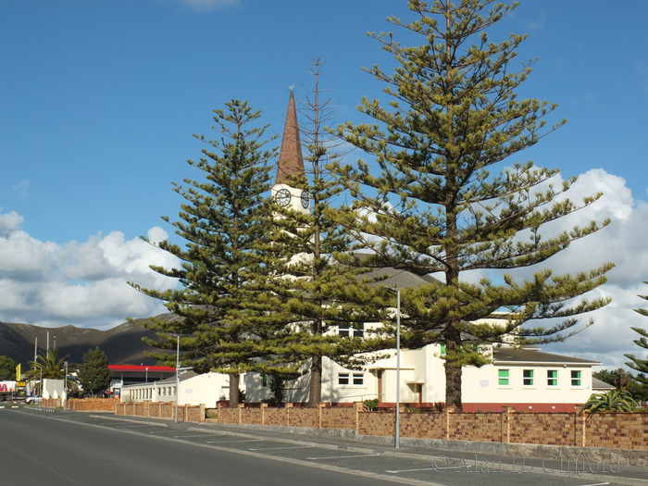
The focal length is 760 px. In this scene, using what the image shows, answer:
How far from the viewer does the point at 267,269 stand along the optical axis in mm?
39062

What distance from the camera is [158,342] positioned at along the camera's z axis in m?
45.3

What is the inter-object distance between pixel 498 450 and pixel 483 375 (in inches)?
927

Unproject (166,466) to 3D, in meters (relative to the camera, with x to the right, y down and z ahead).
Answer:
(-3.49, 4.94, 16.75)

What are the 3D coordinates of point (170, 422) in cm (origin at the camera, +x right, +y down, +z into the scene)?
(-844, 989, 4169)

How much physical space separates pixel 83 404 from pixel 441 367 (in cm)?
4522

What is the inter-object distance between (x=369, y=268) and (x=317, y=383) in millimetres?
9022

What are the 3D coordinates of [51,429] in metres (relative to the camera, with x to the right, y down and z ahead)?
(-12.22, 8.34, 33.94)

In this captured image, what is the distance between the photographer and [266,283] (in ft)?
120

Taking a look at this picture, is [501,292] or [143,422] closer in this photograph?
[501,292]

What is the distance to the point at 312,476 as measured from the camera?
49.3 ft

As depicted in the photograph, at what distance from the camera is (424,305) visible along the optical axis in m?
25.9

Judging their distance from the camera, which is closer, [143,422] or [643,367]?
[643,367]

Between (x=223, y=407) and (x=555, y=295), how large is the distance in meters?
20.1

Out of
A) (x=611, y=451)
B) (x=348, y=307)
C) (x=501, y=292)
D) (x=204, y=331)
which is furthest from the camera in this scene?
(x=204, y=331)

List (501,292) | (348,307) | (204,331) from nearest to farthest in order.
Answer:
(501,292), (348,307), (204,331)

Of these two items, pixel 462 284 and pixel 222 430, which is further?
pixel 222 430

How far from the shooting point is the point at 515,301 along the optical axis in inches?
989

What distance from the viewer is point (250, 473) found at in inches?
603

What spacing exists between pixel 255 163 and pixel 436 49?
18970 millimetres

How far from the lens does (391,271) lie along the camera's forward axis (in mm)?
50375

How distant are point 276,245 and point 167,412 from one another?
1631 cm

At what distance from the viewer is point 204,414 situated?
41656 mm
